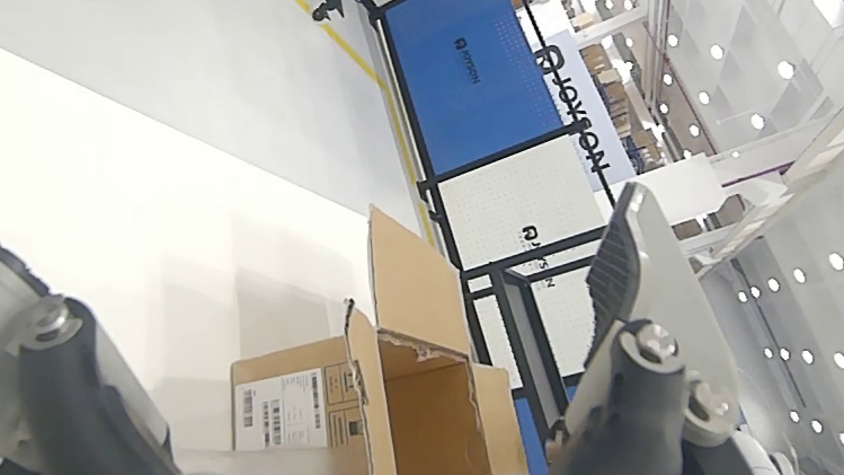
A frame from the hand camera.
Q1. Does the white label seen at (281, 412) measure wider than 10 centimetres across?
[A] Yes
[B] No
A1. B

Q2. which is nearer, the white label seen at (281, 412) or the box seen at (410, 424)
[A] the white label
[B] the box
A2. A

Q3. What's the length of the vector from the box seen at (410, 424) to the white label seen at (281, 412)?
[A] 45.8 centimetres
[B] 30.3 centimetres
A3. B

